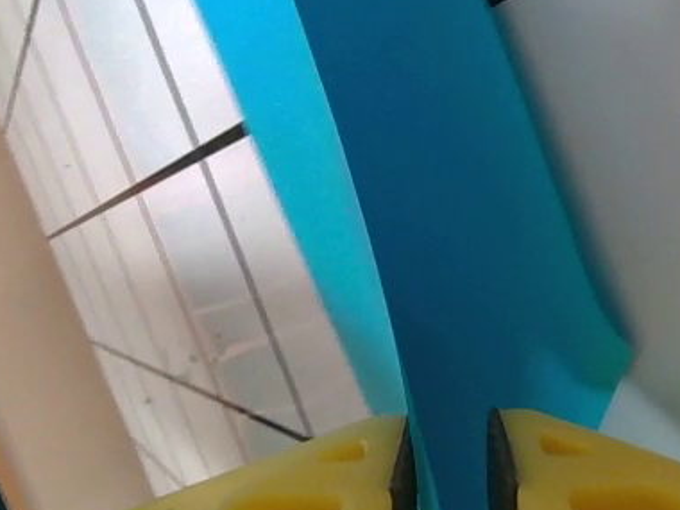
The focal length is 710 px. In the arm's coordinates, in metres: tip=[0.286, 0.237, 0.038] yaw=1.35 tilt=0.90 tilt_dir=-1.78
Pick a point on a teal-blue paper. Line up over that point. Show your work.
Teal-blue paper: pixel (500, 323)
Where the gripper would land: (569, 372)
Offset right in the picture: about -0.012 m
Offset up in the picture: about 0.003 m
Picture right, in the arm's axes = (cos(yaw), sin(yaw)) = (cos(1.35), sin(1.35)) = (0.219, 0.976)
Picture up, in the arm's axes = (-sin(yaw), cos(yaw)) = (-0.976, 0.219)
Move = offset right * picture right + offset up * picture up = -0.012 * (0.219, 0.976) + 0.003 * (-0.976, 0.219) = (-0.006, -0.011) m
Goal = tip + move = (0.286, 0.237) + (-0.006, -0.011) = (0.280, 0.226) m
Distance to move = sqrt((-0.006)^2 + (-0.011)^2) = 0.013 m
Lined up before the move (within 0.02 m)? 0.013 < 0.02, so yes
